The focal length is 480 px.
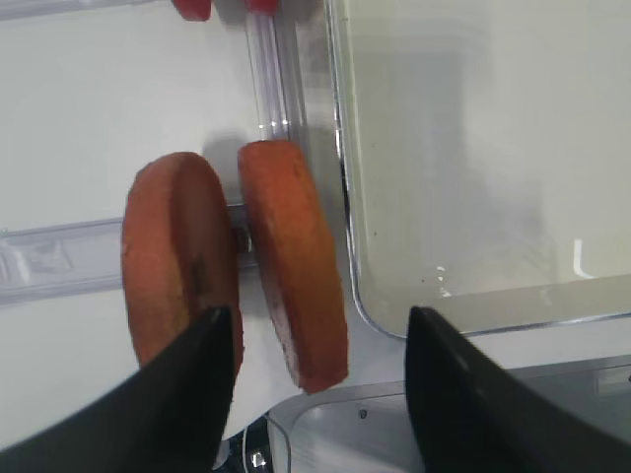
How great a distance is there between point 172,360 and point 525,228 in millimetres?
197

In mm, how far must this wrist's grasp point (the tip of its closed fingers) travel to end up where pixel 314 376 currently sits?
42

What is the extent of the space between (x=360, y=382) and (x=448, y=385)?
17.6 centimetres

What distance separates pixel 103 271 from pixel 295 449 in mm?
356

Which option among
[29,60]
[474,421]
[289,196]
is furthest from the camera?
[29,60]

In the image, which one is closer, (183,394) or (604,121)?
(183,394)

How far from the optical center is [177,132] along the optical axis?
0.736 ft

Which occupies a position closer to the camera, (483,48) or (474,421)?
(474,421)

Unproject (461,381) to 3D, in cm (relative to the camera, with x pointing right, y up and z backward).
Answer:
(2.5, -2.8, -8.3)

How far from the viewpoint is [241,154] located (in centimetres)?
17.3

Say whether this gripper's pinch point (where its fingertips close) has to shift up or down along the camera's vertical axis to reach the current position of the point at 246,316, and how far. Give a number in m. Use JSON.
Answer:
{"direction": "down", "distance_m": 0.024}

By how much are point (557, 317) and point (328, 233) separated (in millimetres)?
141

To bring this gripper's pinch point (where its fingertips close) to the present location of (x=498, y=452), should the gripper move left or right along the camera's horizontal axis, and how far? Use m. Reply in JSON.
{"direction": "right", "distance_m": 0.023}

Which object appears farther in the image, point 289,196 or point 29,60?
point 29,60

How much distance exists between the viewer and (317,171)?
0.228 meters

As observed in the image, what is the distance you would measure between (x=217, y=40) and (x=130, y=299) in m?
0.129

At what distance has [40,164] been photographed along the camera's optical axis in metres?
0.226

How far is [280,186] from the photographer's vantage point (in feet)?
0.480

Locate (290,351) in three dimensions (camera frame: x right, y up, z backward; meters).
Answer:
(-0.009, -0.047, -0.168)

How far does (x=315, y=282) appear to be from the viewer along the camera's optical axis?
0.140 m

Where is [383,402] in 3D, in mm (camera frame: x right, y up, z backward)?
(67, -191, -492)

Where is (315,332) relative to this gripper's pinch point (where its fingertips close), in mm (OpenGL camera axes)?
(-1, -7, -23)

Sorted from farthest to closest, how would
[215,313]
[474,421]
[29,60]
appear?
[29,60], [215,313], [474,421]

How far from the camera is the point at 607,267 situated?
0.241m

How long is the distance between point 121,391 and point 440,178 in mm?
183

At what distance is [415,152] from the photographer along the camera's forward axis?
8.98 inches

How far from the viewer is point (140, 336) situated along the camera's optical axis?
5.45 inches
